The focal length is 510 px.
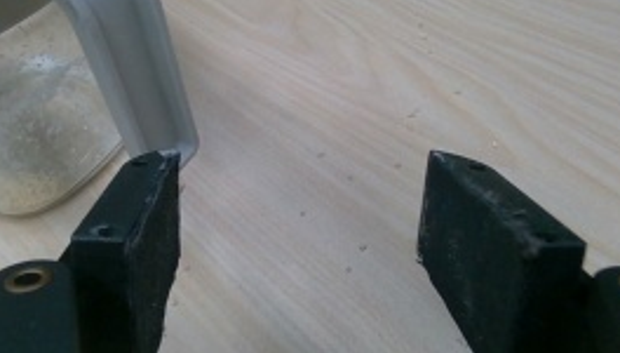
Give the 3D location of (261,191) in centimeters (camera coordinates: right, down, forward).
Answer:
(-1.7, 0.5, 17.5)

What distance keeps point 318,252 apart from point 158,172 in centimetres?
8.4

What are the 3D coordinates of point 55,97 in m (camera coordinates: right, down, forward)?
(-0.075, -0.023, 0.141)

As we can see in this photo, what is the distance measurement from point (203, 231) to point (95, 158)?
0.156 feet

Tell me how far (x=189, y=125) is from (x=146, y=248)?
77 mm

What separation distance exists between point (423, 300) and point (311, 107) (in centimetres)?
8.4

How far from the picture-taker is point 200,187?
0.175 m

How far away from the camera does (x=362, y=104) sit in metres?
0.203

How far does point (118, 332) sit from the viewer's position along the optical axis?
7.0cm

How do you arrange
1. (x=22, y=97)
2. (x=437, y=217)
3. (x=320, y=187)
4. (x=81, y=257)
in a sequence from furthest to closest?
(x=320, y=187) > (x=22, y=97) > (x=437, y=217) > (x=81, y=257)

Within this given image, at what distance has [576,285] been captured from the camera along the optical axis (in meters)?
0.074

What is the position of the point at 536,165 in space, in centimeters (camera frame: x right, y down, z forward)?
(7.8, -0.4, 18.8)

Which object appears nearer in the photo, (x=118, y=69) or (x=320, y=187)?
(x=118, y=69)

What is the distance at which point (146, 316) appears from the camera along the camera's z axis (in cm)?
7.5

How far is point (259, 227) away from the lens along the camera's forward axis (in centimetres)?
16.7

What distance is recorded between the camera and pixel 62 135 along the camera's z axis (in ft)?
0.495

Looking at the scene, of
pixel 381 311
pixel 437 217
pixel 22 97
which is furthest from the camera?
pixel 381 311

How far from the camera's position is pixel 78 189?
17.2cm

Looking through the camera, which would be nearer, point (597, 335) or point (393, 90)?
point (597, 335)

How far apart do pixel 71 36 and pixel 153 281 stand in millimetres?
91

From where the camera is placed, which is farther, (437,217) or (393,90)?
(393,90)

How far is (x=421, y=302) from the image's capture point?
0.508 ft

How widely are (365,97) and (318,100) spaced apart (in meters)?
0.019
